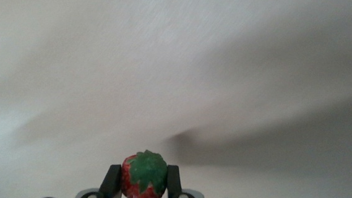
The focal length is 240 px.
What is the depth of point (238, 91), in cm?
17.5
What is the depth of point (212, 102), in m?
0.184
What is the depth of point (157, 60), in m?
0.192
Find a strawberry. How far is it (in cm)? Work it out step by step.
Pixel: (144, 179)
Endpoints: (121, 177), (166, 178)
Size in the image = √((166 - 121)² + (178 - 177)²) = 45 px
Real size ≈ 2.7 cm
Distance = focal length × real size / size in the image = 240 × 2.7 / 45 = 14.4 cm
